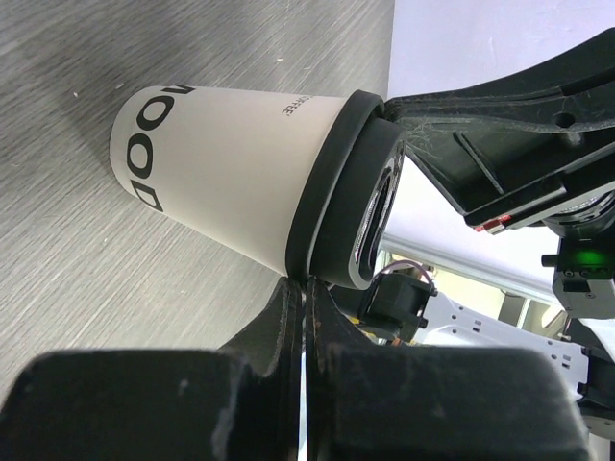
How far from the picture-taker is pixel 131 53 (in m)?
0.170

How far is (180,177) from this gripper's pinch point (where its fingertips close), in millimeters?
63

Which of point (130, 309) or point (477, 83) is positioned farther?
point (477, 83)

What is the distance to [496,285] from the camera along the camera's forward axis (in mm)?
833

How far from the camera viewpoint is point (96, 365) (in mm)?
33

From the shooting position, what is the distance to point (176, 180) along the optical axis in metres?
0.153

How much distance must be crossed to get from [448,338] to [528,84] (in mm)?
375

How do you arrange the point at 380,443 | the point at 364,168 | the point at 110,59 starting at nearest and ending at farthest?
the point at 380,443 < the point at 364,168 < the point at 110,59

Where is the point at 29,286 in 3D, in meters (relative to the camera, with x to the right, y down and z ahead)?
(-0.121, 0.023, 0.161)

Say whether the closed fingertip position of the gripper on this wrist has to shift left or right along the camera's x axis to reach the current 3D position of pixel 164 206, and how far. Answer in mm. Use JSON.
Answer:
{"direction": "left", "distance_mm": 60}

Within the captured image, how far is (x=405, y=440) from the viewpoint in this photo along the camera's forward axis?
2.9 centimetres

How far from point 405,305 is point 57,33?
45.7 cm

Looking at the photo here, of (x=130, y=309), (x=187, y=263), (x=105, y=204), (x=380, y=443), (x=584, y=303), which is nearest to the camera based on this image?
(x=380, y=443)

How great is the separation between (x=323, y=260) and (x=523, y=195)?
0.126 m

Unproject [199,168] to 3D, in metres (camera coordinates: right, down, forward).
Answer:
(-0.042, -0.025, 0.146)

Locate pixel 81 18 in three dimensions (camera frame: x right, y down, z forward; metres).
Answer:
(-0.089, -0.084, 0.146)

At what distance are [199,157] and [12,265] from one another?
0.089 m

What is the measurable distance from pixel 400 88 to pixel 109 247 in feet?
1.780

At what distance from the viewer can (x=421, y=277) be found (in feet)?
1.810

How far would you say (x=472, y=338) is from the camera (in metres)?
0.475

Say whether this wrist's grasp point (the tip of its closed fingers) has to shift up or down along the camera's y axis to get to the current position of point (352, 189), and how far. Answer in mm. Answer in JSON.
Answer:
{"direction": "up", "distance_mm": 33}

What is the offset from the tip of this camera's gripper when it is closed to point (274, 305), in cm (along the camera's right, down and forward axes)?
(-0.6, 0.2, -4.5)

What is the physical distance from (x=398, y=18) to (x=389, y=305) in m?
0.405

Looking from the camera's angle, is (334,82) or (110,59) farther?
(334,82)

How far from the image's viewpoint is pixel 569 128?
0.165m

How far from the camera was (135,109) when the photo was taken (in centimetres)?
16.8
